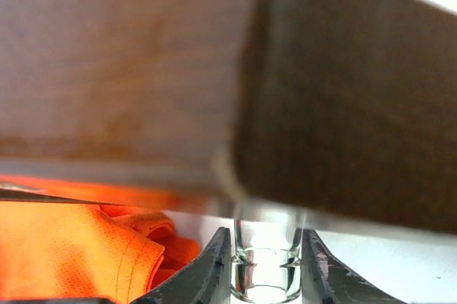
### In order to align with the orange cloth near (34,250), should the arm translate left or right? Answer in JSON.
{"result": "left"}

